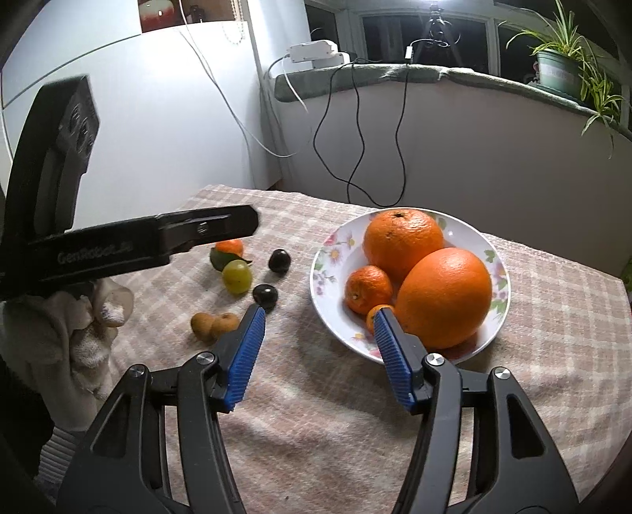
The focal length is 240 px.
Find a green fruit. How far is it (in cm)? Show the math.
Pixel: (236, 275)
Opposite edges: (232, 261), (242, 293)
Size in pixels = sqrt((242 - 232)^2 + (293 - 261)^2) = 34 px
True size: about 3.5 cm
Distance from the camera = focal length * true size / size in pixels = 240 * 3.5 / 34 = 24.7 cm
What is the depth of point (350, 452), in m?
0.12
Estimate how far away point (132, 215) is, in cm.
37.6
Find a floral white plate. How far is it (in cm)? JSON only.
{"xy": [341, 256], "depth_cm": 23.6}
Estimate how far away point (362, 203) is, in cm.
64.9
